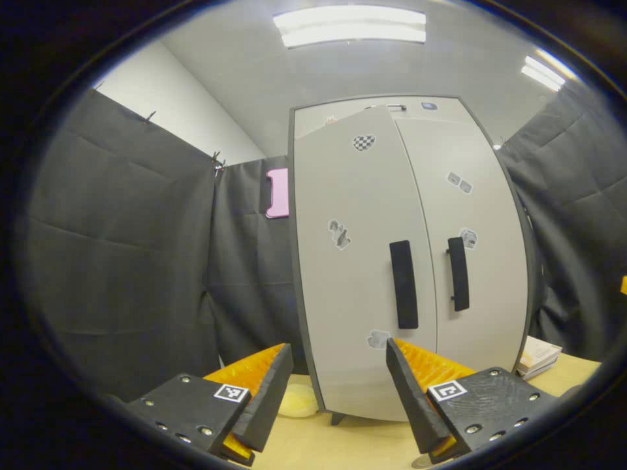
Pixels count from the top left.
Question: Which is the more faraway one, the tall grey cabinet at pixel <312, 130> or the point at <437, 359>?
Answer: the tall grey cabinet at pixel <312, 130>

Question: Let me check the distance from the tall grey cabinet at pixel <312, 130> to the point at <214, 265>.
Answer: 81.0cm

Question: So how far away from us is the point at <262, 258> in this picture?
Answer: 89.6cm

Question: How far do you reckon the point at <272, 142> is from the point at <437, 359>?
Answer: 307.7cm

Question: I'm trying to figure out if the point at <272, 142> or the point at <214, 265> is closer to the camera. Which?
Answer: the point at <214, 265>

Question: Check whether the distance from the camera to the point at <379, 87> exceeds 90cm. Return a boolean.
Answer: true

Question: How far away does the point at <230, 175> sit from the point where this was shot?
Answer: 110.3cm

